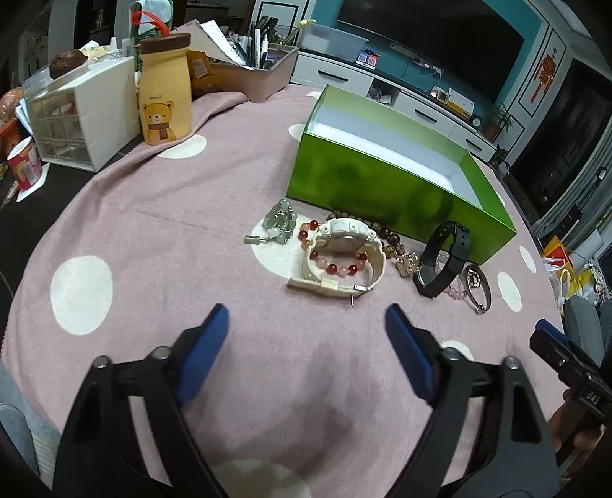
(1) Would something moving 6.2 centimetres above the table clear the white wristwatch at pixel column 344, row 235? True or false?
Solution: true
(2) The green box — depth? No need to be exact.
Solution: around 18 centimetres
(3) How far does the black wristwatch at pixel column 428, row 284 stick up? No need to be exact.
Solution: around 6 centimetres
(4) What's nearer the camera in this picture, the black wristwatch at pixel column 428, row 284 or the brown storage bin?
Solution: the black wristwatch
